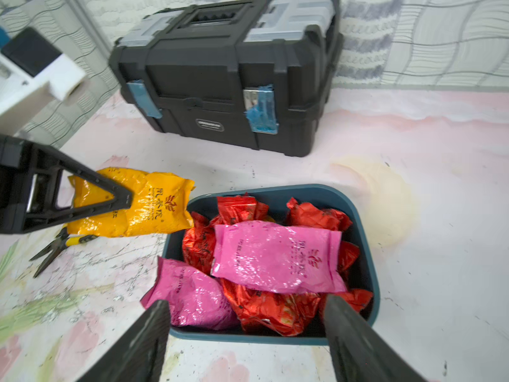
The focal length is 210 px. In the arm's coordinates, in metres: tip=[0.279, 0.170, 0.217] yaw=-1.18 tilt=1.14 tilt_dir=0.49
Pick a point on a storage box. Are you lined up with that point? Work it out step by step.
Storage box: pixel (273, 339)
Spot straight below the gripper: (276, 339)
Error right in the image ≈ -0.003 m
Error up in the image ≈ 0.000 m
Image right, in the arm's axes = (cos(yaw), sin(yaw)) = (cos(-1.18), sin(-1.18)) = (0.381, -0.925)
Image up, in the arm's axes = (-sin(yaw), cos(yaw)) = (0.925, 0.381)
Move = error right × image right + error up × image up = -0.003 × (0.381, -0.925) + 0.000 × (0.925, 0.381) = (-0.001, 0.003) m
New position = tip + move = (0.279, 0.170) + (-0.001, 0.003) = (0.278, 0.173) m
Length of the move = √((-0.001)² + 0.003²) = 0.003 m
Lined up (within 0.02 m)? 0.003 < 0.02, so yes
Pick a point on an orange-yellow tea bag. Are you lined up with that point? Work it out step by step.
Orange-yellow tea bag: pixel (154, 201)
Spot straight below the gripper: (276, 339)
Error right in the image ≈ -0.107 m
Error up in the image ≈ 0.103 m
Image right, in the arm's axes = (cos(yaw), sin(yaw)) = (cos(-1.18), sin(-1.18)) = (0.381, -0.925)
Image up, in the arm's axes = (-sin(yaw), cos(yaw)) = (0.925, 0.381)
Move = error right × image right + error up × image up = -0.107 × (0.381, -0.925) + 0.103 × (0.925, 0.381) = (0.055, 0.138) m
New position = tip + move = (0.279, 0.170) + (0.055, 0.138) = (0.334, 0.308) m
Length of the move = √(0.055² + 0.138²) = 0.149 m
Lined up (within 0.02 m)? 0.149 ≥ 0.02, so no
